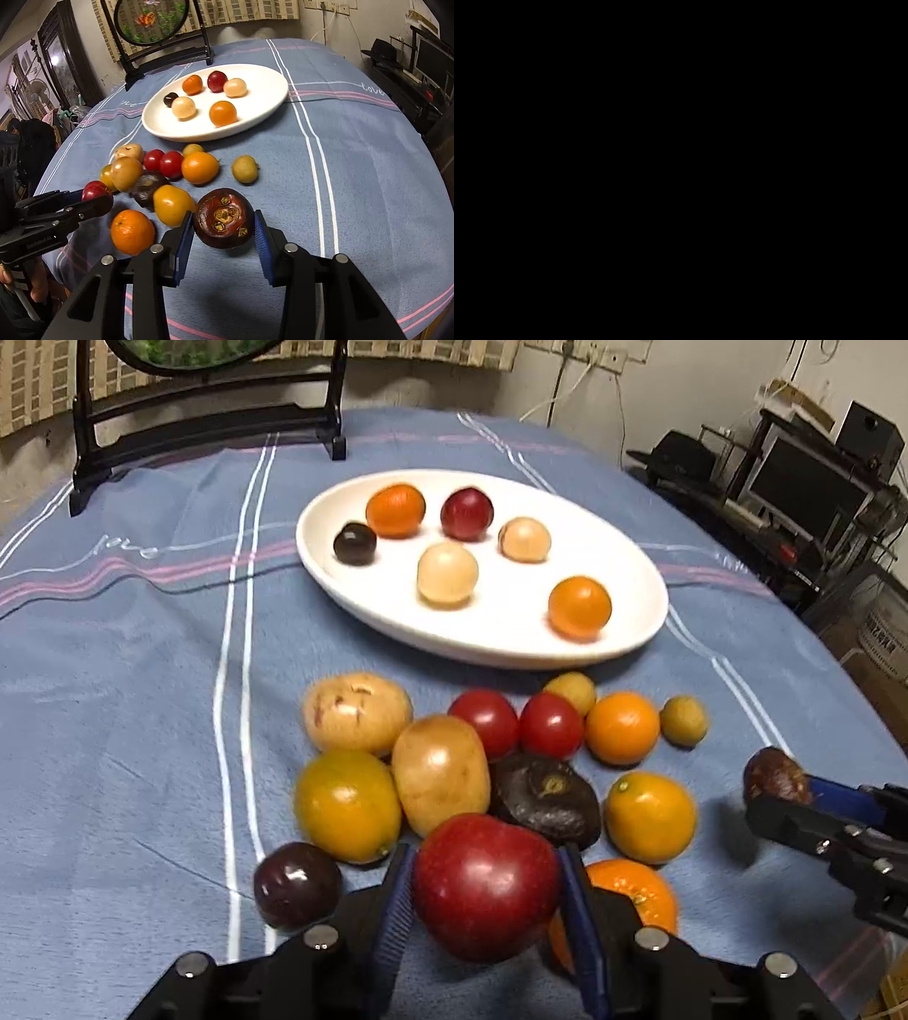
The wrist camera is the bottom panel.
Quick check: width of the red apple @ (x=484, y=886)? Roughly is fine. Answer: 37 mm
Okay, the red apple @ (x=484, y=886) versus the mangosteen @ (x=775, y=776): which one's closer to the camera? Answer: The red apple sits closer.
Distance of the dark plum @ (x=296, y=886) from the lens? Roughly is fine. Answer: Its depth is about 125 mm.
